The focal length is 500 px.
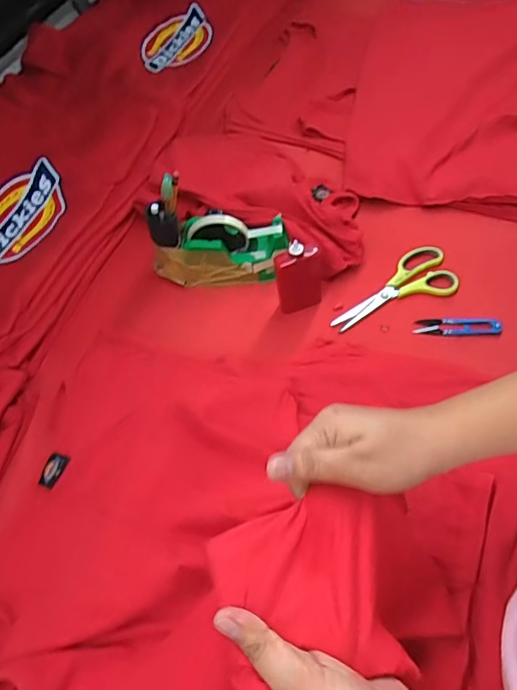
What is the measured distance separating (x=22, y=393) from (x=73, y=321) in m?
0.118

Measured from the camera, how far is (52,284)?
703 millimetres

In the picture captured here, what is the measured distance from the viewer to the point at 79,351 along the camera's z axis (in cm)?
65.1

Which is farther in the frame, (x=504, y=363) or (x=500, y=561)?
(x=504, y=363)

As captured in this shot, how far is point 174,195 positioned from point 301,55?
618 millimetres

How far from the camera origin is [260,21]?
1.006 metres

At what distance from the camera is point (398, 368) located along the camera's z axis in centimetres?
60.4

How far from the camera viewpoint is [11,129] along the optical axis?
0.842m

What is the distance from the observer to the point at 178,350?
0.652m

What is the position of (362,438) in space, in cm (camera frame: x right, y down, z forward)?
(7.3, 6.5, 34.8)

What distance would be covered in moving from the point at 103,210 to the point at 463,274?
1.769 feet

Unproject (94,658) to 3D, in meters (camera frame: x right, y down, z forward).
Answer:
(-0.149, 0.285, 0.452)

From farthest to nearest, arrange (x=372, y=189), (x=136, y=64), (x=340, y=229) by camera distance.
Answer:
(x=136, y=64)
(x=372, y=189)
(x=340, y=229)

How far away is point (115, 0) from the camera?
3.586 ft

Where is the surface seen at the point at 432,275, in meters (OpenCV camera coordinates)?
(0.235, -0.094, 0.672)

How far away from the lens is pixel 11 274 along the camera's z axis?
0.716 meters

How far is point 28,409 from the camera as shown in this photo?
620mm

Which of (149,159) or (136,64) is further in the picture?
(136,64)

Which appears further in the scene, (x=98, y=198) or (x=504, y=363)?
(x=98, y=198)

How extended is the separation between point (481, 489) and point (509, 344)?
20.2 centimetres

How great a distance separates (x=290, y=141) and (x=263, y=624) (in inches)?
29.52

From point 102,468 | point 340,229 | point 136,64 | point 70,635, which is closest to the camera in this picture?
point 70,635

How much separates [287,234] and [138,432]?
0.324 meters
